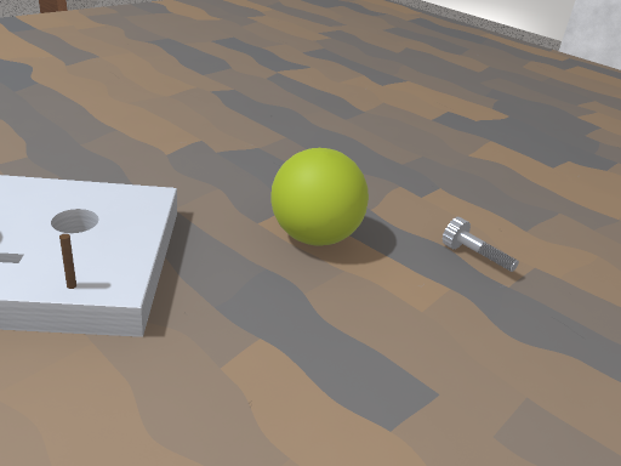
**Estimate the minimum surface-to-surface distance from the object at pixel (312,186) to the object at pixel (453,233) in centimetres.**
5.1

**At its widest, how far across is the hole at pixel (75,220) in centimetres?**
2.4

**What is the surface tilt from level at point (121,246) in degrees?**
0

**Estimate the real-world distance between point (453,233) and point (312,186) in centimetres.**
9.6

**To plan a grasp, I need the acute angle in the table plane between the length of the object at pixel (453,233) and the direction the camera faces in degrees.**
47

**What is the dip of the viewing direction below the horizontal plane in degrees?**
33

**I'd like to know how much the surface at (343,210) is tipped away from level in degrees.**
76

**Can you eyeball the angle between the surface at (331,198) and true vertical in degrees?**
29

